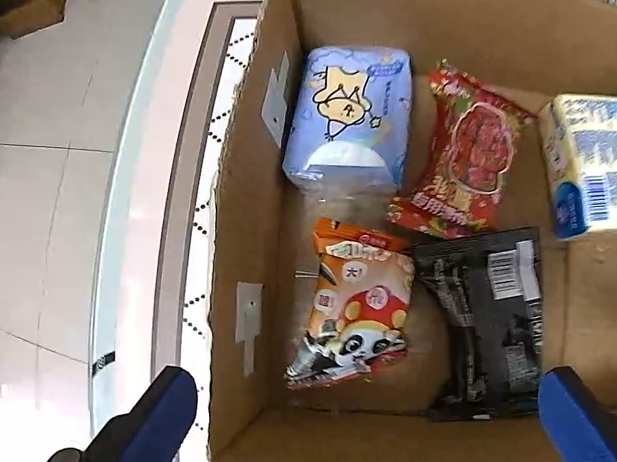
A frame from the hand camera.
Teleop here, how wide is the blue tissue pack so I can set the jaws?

about 2.8 inches

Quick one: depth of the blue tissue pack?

about 9.7 inches

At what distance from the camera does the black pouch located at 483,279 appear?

about 9.8 inches

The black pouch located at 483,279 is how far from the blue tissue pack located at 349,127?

about 4.8 inches

